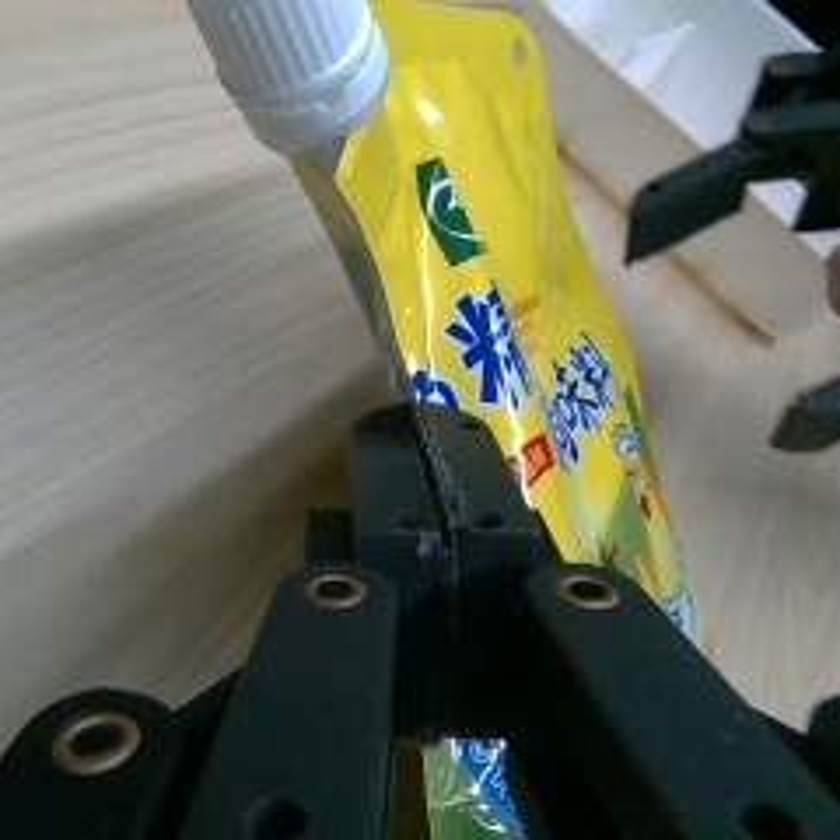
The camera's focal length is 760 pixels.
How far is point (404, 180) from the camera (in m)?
0.124
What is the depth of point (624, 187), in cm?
39.2
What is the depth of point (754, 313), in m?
0.387
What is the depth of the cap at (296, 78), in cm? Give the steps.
Real size ≈ 2.0 cm
Endpoints: (222, 78), (383, 78)
Size in the image = 383 − 222 = 161 px
Distance = focal length × real size / size in the image = 760 × 2.0 / 161 = 9.4 cm
